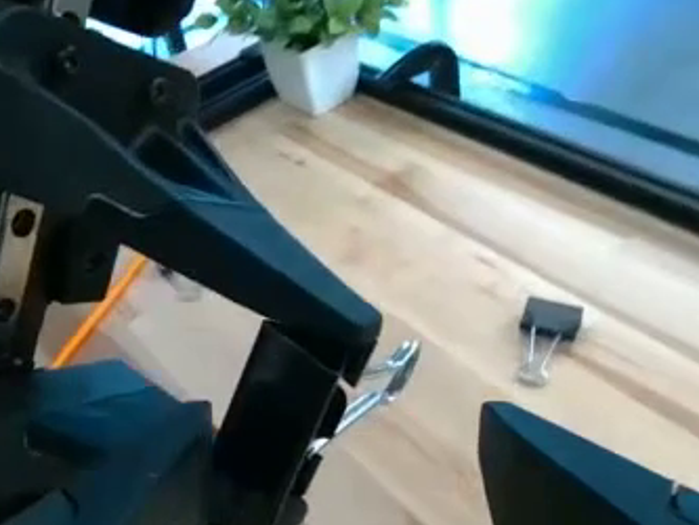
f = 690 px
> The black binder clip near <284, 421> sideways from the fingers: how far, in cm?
1.2 cm to the left
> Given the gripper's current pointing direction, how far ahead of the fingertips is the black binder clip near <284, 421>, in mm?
15 mm
